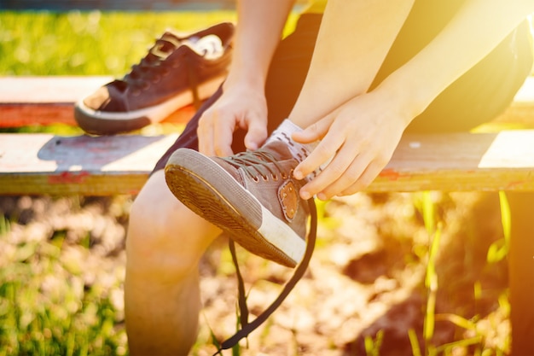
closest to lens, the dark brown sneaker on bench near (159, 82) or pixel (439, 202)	The dark brown sneaker on bench near (159, 82).
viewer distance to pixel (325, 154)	833 mm.
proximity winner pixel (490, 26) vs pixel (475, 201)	Pixel (490, 26).
